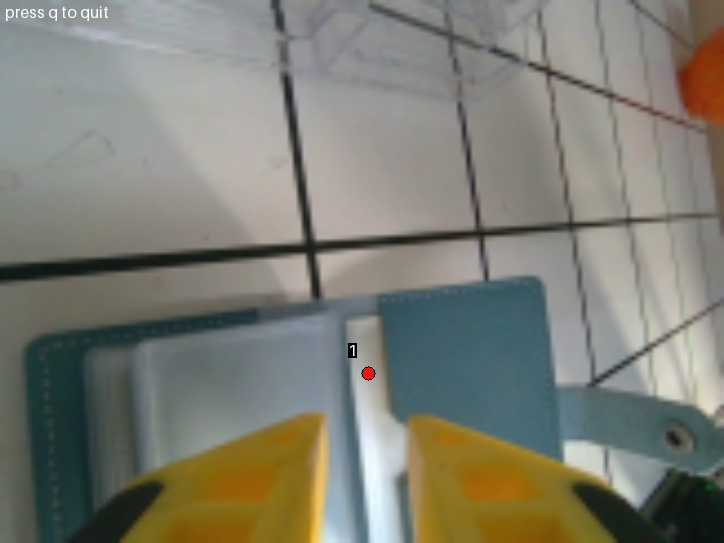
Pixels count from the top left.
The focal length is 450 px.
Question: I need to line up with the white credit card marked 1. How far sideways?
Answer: Right by 0.1 cm.

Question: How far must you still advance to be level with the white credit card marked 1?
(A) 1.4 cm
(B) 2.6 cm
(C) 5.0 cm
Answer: (C)

